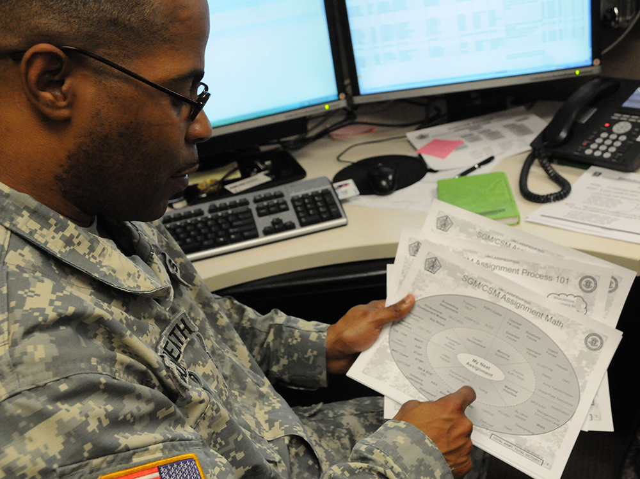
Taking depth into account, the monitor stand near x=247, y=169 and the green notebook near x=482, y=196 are 0.61 metres apart.
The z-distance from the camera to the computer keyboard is 1.74 metres.
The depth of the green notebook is 1.69 metres.
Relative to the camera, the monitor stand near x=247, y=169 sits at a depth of 2.00 metres.
